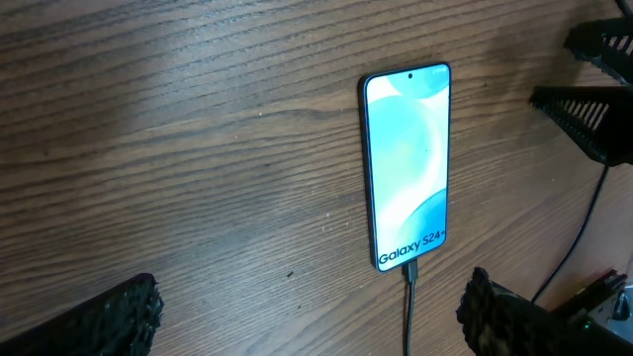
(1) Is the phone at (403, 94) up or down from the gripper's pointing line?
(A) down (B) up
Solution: B
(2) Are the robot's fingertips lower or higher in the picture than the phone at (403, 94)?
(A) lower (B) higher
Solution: A
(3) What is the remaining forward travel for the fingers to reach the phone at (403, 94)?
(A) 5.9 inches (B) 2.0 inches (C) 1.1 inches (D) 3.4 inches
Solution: A
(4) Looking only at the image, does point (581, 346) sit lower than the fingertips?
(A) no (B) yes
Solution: B
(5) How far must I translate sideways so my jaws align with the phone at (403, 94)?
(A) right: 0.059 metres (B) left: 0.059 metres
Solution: A
